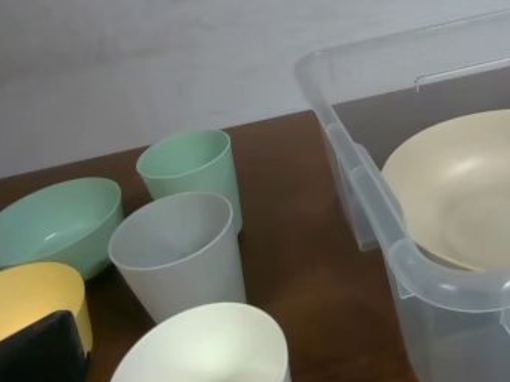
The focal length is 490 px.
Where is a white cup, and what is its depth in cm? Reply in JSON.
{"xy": [174, 244], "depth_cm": 33.3}
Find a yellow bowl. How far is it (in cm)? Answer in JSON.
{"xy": [17, 295], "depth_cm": 34.0}
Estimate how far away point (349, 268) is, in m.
0.367
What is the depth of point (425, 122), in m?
0.423
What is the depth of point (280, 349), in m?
0.223
